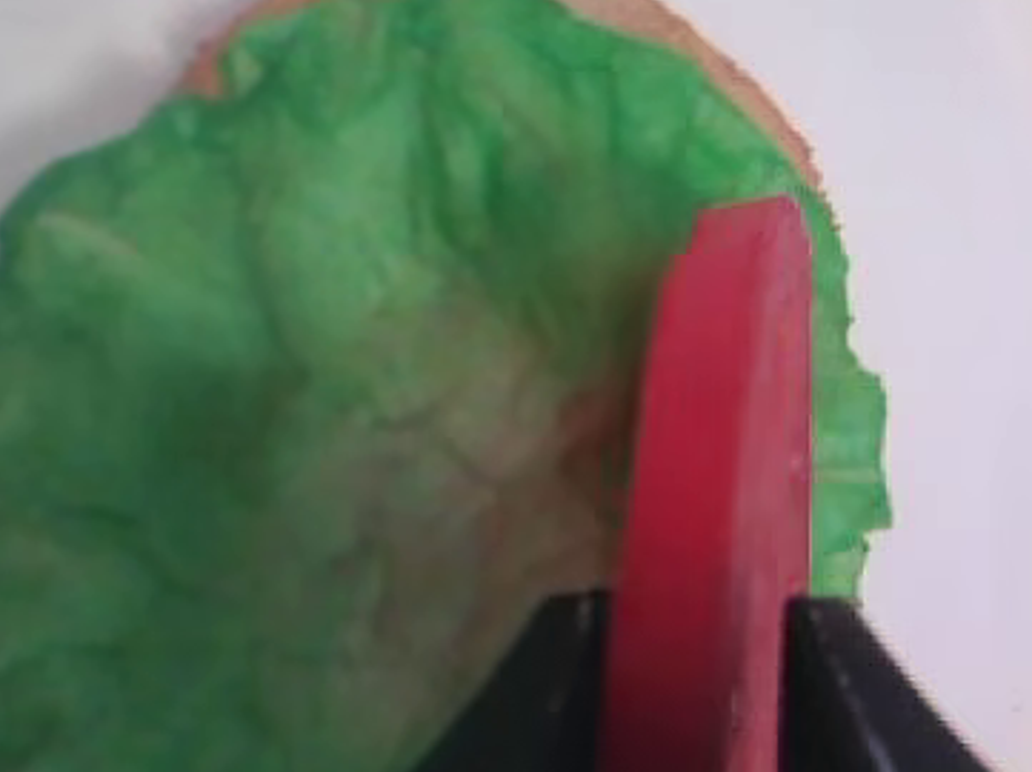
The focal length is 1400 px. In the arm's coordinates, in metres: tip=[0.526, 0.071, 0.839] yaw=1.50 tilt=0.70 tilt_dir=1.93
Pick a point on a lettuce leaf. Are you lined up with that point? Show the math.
Lettuce leaf: pixel (315, 561)
Where the gripper would land if lowered straight down: (481, 560)
Error right in the image ≈ -0.018 m
Error up in the image ≈ 0.003 m
Image right, in the arm's axes = (cos(yaw), sin(yaw)) = (cos(1.50), sin(1.50)) = (0.071, 0.997)
Image up, in the arm's axes = (-sin(yaw), cos(yaw)) = (-0.997, 0.071)
Move = error right × image right + error up × image up = -0.018 × (0.071, 0.997) + 0.003 × (-0.997, 0.071) = (-0.004, -0.018) m
New position = tip + move = (0.526, 0.071) + (-0.004, -0.018) = (0.522, 0.053) m
Distance to move = √((-0.004)² + (-0.018)²) = 0.018 m
Lined up (within 0.02 m)? 0.018 < 0.02, so yes
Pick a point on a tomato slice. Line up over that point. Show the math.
Tomato slice: pixel (710, 621)
Where the gripper would land if lowered straight down: (481, 560)
Error right in the image ≈ -0.014 m, after correcting for the viewing angle (in raw pixels, the point is right of the landing spot)
Error up in the image ≈ 0.009 m, after correcting for the viewing angle (in raw pixels, the point is below the landing spot)
Image right, in the arm's axes = (cos(yaw), sin(yaw)) = (cos(1.50), sin(1.50)) = (0.071, 0.997)
Image up, in the arm's axes = (-sin(yaw), cos(yaw)) = (-0.997, 0.071)
Move = error right × image right + error up × image up = -0.014 × (0.071, 0.997) + 0.009 × (-0.997, 0.071) = (-0.010, -0.013) m
New position = tip + move = (0.526, 0.071) + (-0.010, -0.013) = (0.516, 0.058) m
Distance to move = √((-0.010)² + (-0.013)²) = 0.016 m
Lined up to begin with (within 0.02 m)? 0.016 < 0.02, so yes
